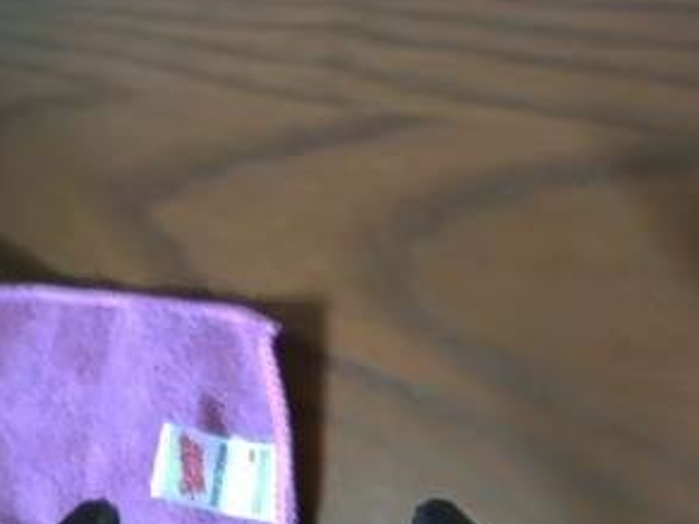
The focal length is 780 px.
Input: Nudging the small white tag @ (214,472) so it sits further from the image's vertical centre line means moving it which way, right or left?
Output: left
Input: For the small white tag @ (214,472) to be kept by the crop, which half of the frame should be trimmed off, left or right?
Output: right
